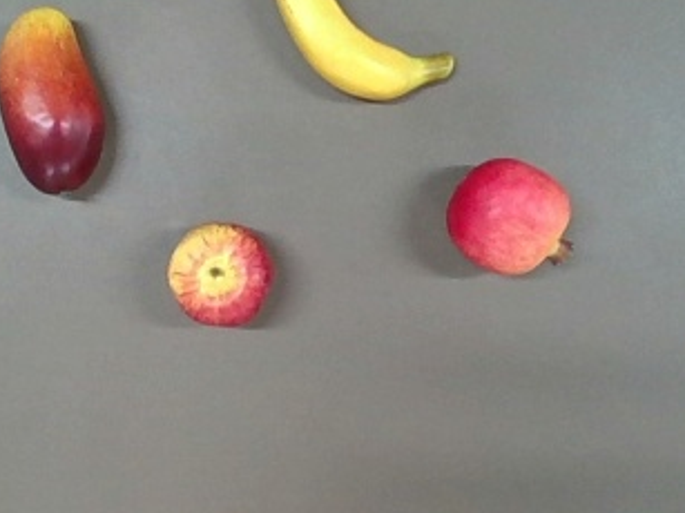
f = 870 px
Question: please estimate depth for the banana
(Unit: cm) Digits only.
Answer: 57.5

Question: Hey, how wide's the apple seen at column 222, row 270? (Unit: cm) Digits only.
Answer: 7.0

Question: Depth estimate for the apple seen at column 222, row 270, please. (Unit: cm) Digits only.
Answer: 57.3

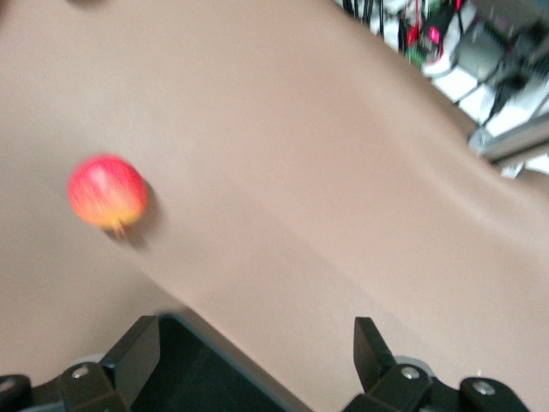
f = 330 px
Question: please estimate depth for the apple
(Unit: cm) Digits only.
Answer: 33.6

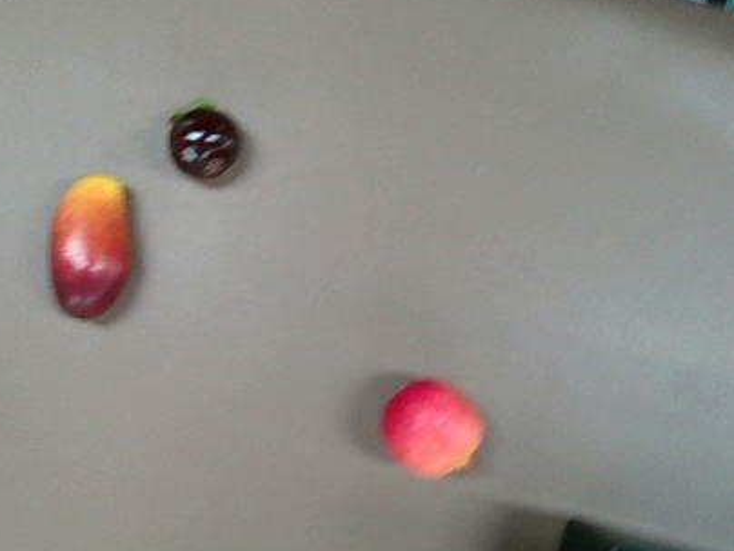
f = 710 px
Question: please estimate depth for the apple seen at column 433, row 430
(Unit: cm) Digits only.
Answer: 54.4

